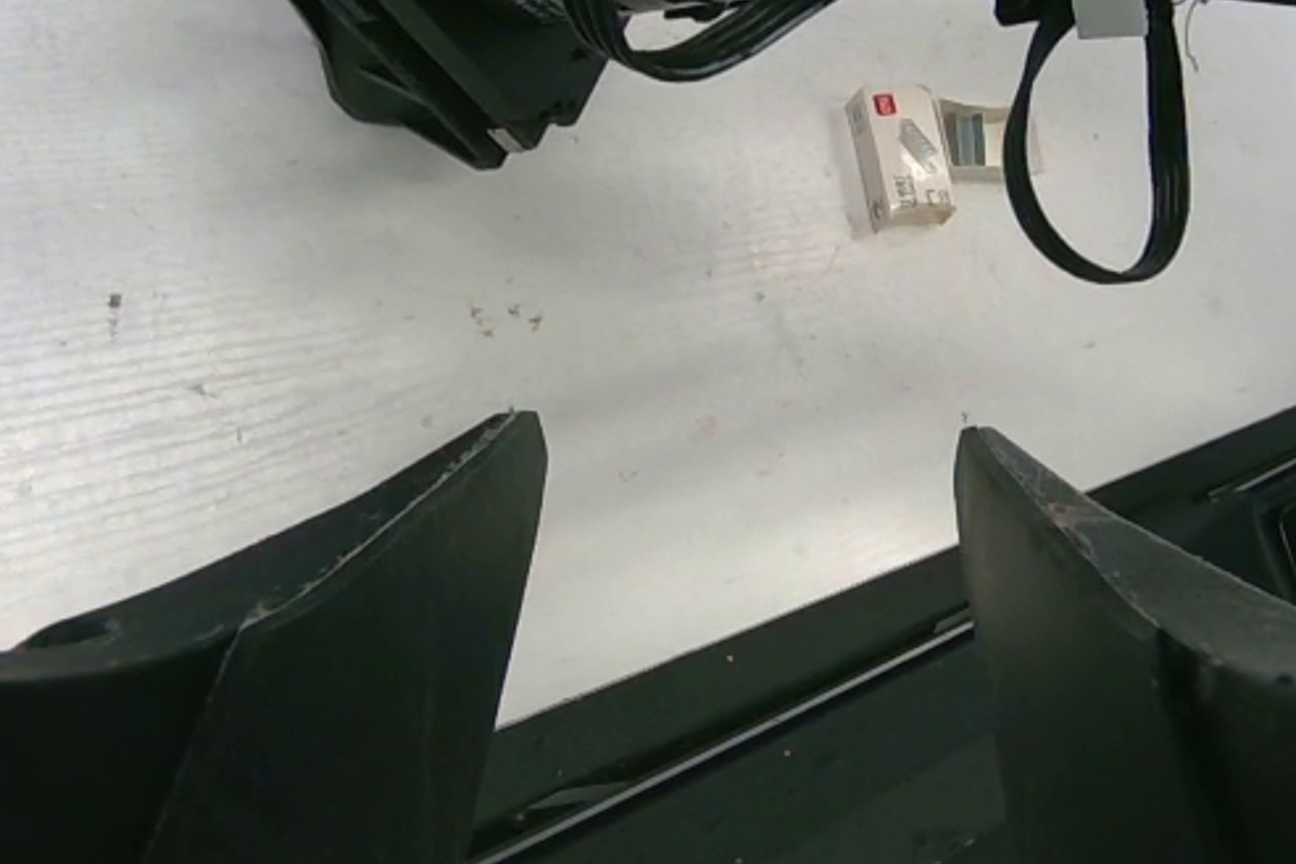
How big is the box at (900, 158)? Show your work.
Actual span ≈ 5.1 cm
Endpoints: (890, 91), (911, 221)
Span in pixels = √((911 − 890)² + (221 − 91)²) = 132 px
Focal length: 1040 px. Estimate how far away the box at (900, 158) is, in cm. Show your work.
Depth = focal length × actual span / span in pixels = 1040 × 5.1 / 132 = 40.2 cm
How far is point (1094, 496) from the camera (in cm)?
42.4
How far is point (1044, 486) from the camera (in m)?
0.114
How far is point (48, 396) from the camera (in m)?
0.263
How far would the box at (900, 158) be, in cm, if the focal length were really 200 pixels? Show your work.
Depth = focal length × actual span / span in pixels = 200 × 5.1 / 132 = 7.7 cm
